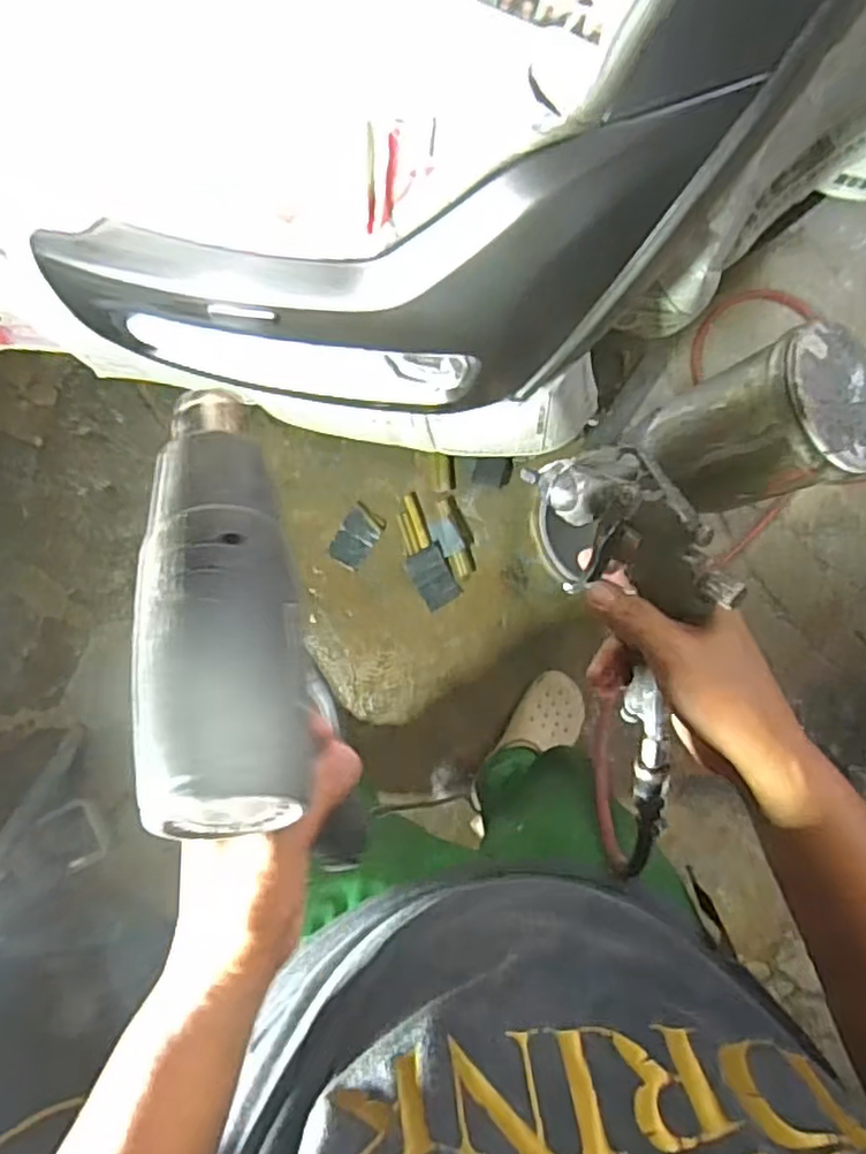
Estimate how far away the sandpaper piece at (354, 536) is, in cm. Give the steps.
Endpoints: (372, 511), (335, 561)
True size ≈ 11.5 cm
Size in the image = √((372 − 335)² + (561 − 511)²) = 62 px
Focal length ≈ 750 px
Distance = focal length × true size ÷ size in the image = 750 × 11.5 ÷ 62 = 139.1 cm
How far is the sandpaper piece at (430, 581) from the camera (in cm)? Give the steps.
Endpoints: (419, 550), (448, 604)
True size ≈ 11.4 cm
Size in the image = √((448 − 419)² + (604 − 550)²) = 61 px
Distance = focal length × true size ÷ size in the image = 750 × 11.4 ÷ 61 = 140.2 cm
